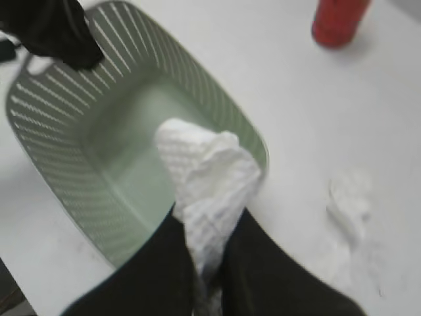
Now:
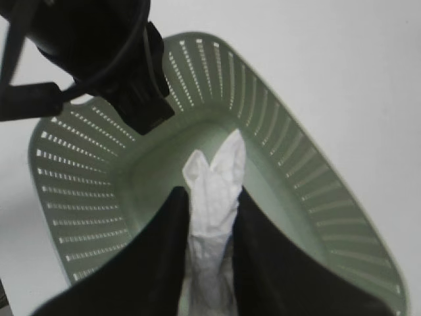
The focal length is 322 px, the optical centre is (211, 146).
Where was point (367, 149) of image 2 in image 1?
[265, 72]
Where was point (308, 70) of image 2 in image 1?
[214, 22]
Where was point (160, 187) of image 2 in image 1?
[112, 130]
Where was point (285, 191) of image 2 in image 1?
[209, 112]
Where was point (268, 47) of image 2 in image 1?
[182, 9]
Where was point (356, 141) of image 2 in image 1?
[256, 68]
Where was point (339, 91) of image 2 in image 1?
[240, 33]
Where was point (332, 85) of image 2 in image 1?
[234, 30]
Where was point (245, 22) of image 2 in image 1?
out of view
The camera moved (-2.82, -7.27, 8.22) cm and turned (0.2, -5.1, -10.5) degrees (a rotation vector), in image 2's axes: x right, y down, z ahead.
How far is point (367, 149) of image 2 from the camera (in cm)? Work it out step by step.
In image 1: (265, 72)
Lens distortion: small
With the camera's turn undone = (265, 72) rotated by (-0.2, 5.1, 10.5) degrees = (308, 86)
Shift in y = 86 - 149 = -63 px
Pixels from centre = 86 - 146 = -60 px
Depth = (focal length × move down - pixels from centre × move ahead) / shift = (322 × (-7.27) - (-60) × 8.22) / (-63) = (-2340.94 - (-493.2)) / (-63) = -1847.74 / (-63) = 29.3 cm
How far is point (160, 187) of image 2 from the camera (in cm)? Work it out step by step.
In image 1: (112, 130)
Lens distortion: small
With the camera's turn undone = (112, 130) rotated by (-0.2, 5.1, 10.5) degrees = (147, 117)
Shift in y = 117 - 187 = -70 px
Pixels from centre = 117 - 146 = -29 px
Depth = (focal length × move down - pixels from centre × move ahead) / shift = (322 × (-7.27) - (-29) × 8.22) / (-70) = (-2340.94 - (-238.38)) / (-70) = -2102.56 / (-70) = 30.0 cm
